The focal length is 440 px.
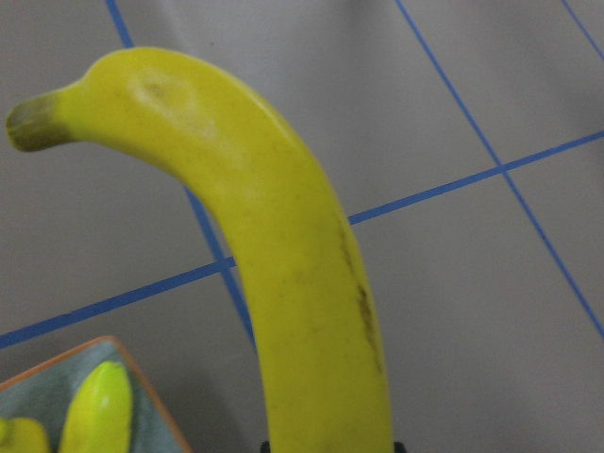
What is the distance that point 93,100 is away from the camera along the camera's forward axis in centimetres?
15.6

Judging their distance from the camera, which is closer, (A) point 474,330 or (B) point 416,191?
(A) point 474,330

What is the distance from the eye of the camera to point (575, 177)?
2.062 ft

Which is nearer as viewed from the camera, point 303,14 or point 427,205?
point 427,205

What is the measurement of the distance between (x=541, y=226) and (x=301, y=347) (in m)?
0.54

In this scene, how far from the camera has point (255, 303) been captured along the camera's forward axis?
0.457 feet

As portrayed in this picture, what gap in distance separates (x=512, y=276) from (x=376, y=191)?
0.20 metres

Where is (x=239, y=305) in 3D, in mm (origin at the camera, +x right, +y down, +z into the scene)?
(-58, 71, 404)

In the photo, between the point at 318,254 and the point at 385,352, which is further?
the point at 385,352

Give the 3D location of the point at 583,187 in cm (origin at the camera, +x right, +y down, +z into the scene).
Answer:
(40.5, -5.9, 62.8)

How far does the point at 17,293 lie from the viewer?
1.144 feet

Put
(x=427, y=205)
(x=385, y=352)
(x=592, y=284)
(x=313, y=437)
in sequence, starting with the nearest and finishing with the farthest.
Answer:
1. (x=313, y=437)
2. (x=385, y=352)
3. (x=427, y=205)
4. (x=592, y=284)

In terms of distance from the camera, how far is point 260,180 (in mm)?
135

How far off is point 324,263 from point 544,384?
463mm

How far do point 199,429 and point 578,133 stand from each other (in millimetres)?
674

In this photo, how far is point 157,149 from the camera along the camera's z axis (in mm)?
147

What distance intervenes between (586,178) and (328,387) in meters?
0.66

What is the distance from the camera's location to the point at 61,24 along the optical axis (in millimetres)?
445

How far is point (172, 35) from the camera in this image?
1.592 ft

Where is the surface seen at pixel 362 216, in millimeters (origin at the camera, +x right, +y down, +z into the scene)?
(67, -13, 483)

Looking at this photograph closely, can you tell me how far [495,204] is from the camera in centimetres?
55.8

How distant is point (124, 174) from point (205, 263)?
114 millimetres

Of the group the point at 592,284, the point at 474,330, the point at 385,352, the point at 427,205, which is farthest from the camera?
the point at 592,284
